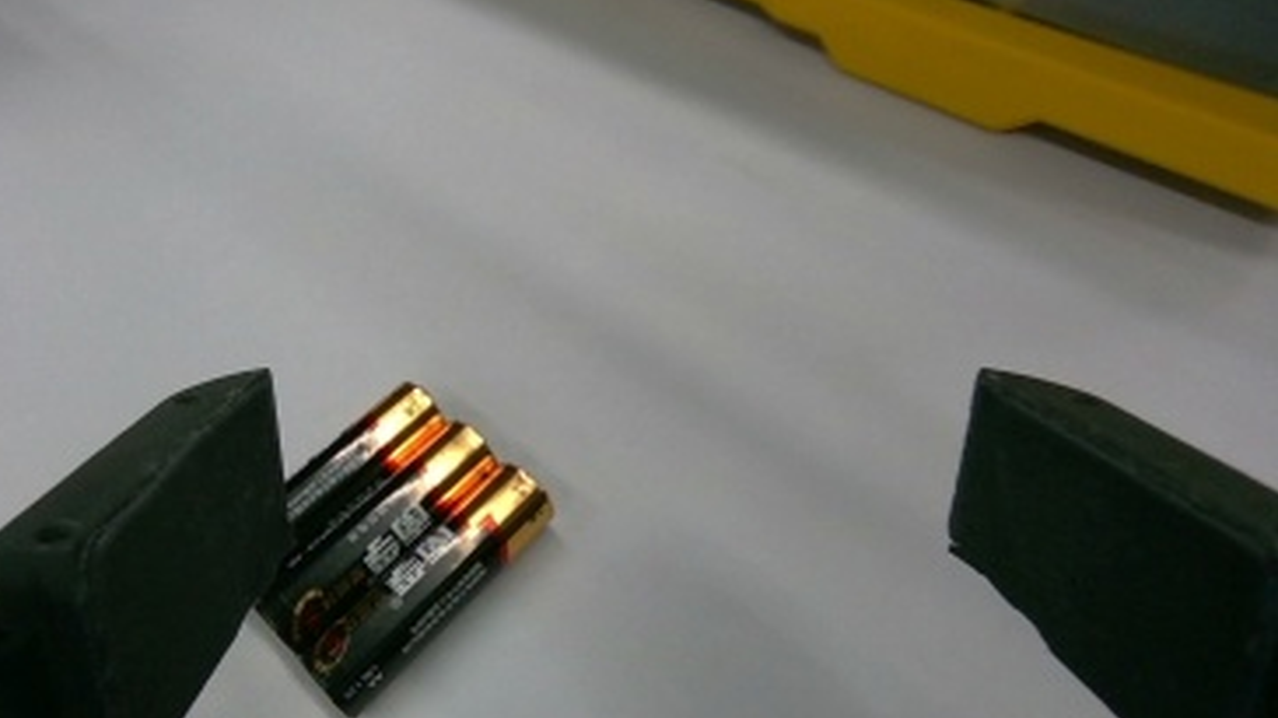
* **nearer the camera, the black-and-copper battery at [372, 642] or the yellow organizer:** black-and-copper battery
* **the black-and-copper battery at [372, 642] actual length (cm):** 5
